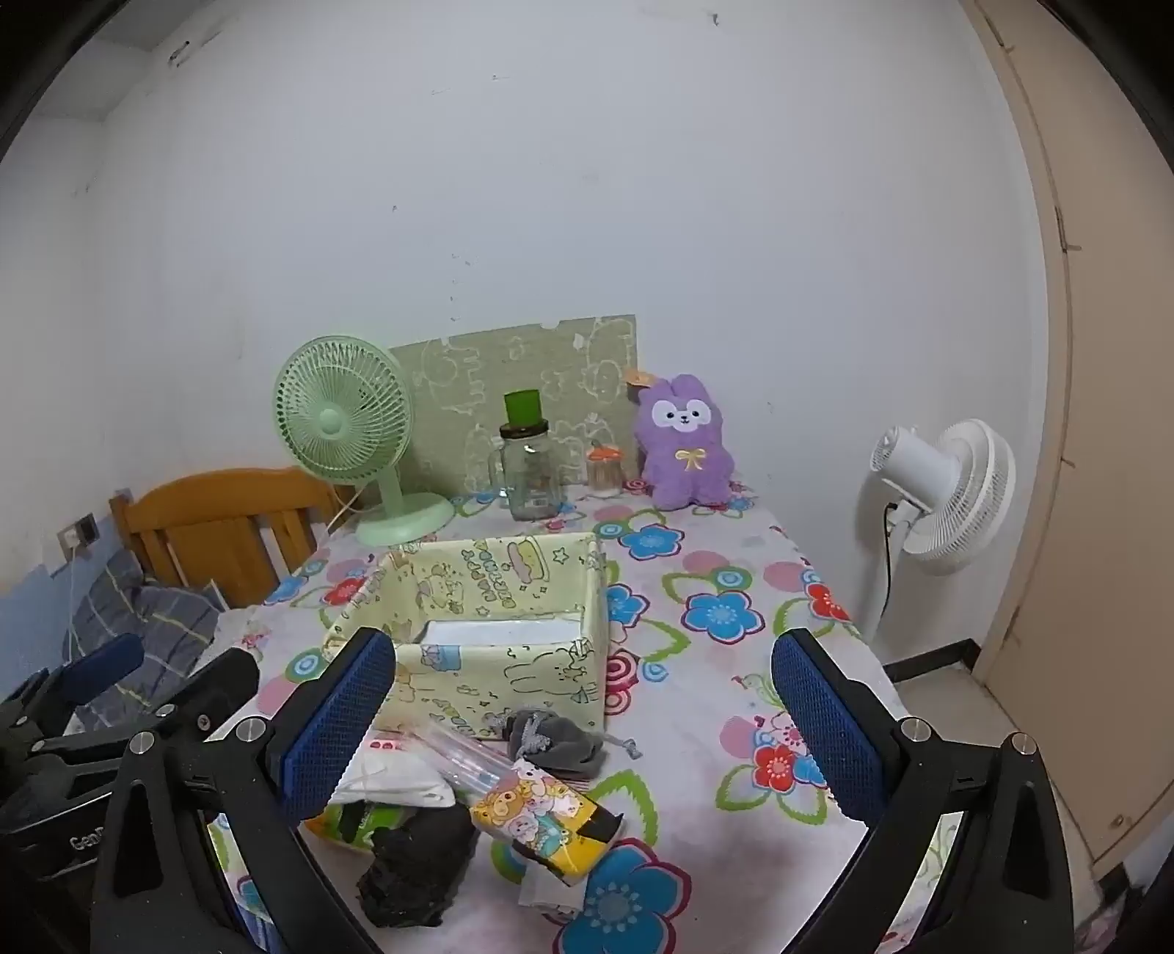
In the wrist camera image, does the purple plush rabbit need to be moved right or left to be at the white floor fan? Format: JSON
Answer:
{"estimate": "right"}
If someone slid the yellow cartoon-print fabric box located at [462, 684] over to the purple plush rabbit, would it travel up or down in the frame? Format: JSON
Answer:
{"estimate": "up"}
To be at the white floor fan, must the yellow cartoon-print fabric box located at [462, 684] go farther from the camera or closer to it? Format: JSON
Answer:
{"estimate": "farther"}
Is the purple plush rabbit wider than 5 centimeters across? Format: JSON
Answer:
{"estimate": true}
can you tell me if the yellow cartoon-print fabric box located at [462, 684] is down or up from the white floor fan in the picture? Format: JSON
Answer:
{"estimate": "down"}
Which side of the purple plush rabbit is the yellow cartoon-print fabric box located at [462, 684] on in the image, left or right? Format: JSON
Answer:
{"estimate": "left"}
